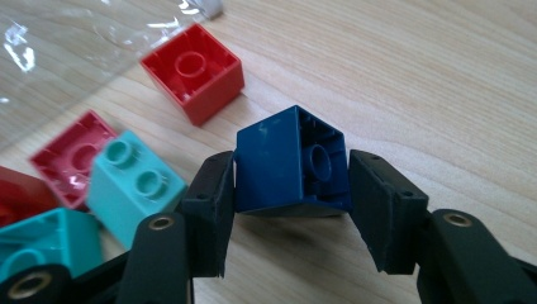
Planning a pinch grasp: is the red block at (193, 67) narrower than the 1 centimeter finger gap? Yes or no?
no
Quick check: how far is the teal toy brick at (137, 186) from the red block at (193, 67)?
6.0 centimeters
Which one is farther, camera-wise: the blue brick at (289, 152) or the red block at (193, 67)?
the red block
